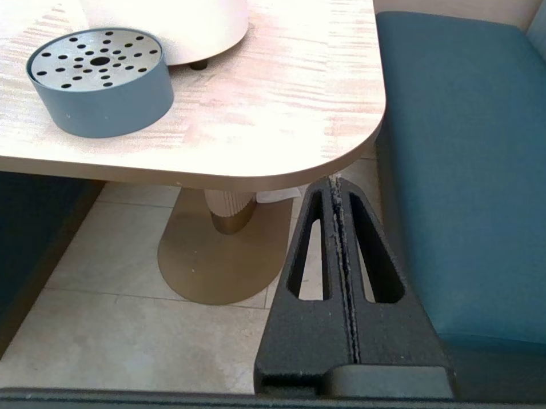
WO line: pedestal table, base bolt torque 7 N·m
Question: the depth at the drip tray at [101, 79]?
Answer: 13.1 in

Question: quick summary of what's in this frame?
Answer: A black gripper points toward a light wood-look table with a round, perforated-top container and part of a white object on it, with blue-green seating on either side and a tiled floor below.

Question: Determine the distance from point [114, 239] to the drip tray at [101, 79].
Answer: 36.6 in

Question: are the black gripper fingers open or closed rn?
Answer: They're closed, with the two fingers pressed together.

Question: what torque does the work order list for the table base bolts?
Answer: The work order lists 7 N·m.

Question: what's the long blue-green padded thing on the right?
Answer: A bench seat

